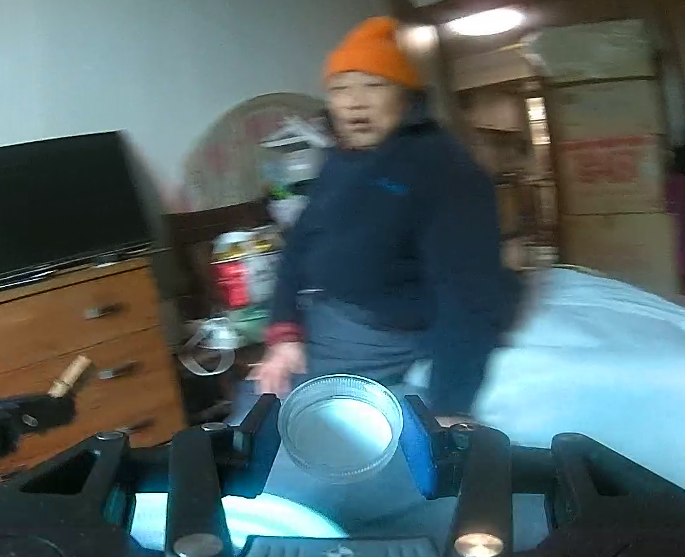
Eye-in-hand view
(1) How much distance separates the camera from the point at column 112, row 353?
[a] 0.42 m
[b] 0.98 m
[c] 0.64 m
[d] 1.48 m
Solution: d
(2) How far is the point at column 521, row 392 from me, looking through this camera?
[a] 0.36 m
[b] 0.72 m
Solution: b
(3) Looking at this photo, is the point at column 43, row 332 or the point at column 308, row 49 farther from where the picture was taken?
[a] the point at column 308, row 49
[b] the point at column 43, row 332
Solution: a
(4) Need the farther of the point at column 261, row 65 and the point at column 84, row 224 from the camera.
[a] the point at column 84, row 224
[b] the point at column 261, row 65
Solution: b
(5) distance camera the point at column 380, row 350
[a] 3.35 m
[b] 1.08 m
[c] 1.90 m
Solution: b
